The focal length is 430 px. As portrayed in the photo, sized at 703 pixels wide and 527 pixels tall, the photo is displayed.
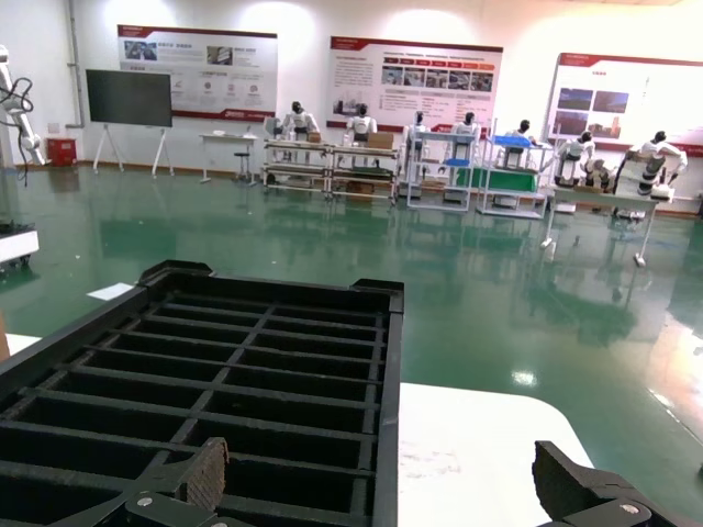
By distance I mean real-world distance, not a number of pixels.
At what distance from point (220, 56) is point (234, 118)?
0.86m

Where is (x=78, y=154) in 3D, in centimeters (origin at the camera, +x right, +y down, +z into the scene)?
(-432.1, -176.1, 668.9)

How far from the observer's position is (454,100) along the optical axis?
6.05m

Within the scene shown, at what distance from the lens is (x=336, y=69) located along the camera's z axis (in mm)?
6130

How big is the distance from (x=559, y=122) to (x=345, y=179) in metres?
3.07

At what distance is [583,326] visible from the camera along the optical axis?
283.6cm

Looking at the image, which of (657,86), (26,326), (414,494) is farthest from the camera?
(657,86)

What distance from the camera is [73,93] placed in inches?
255.20

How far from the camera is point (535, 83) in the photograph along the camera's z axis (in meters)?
5.87

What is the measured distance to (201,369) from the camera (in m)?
0.41

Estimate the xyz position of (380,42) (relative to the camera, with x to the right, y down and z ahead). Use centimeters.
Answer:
(37.3, -312.0, 595.4)

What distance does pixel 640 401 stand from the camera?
6.799 ft

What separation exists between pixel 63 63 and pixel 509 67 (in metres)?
6.45

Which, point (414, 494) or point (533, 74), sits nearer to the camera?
point (414, 494)

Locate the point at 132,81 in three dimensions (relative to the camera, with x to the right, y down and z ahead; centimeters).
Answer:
(-315.6, -263.4, 607.7)

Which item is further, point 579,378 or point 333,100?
point 333,100

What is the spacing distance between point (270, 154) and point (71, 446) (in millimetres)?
6161

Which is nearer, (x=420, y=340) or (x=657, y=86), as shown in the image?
(x=420, y=340)

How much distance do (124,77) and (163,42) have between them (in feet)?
2.50

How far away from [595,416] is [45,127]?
7569 millimetres

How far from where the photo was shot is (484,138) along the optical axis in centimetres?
594.2

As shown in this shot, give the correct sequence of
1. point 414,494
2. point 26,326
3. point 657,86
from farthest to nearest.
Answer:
point 657,86
point 26,326
point 414,494

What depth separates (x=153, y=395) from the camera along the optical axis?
1.241ft
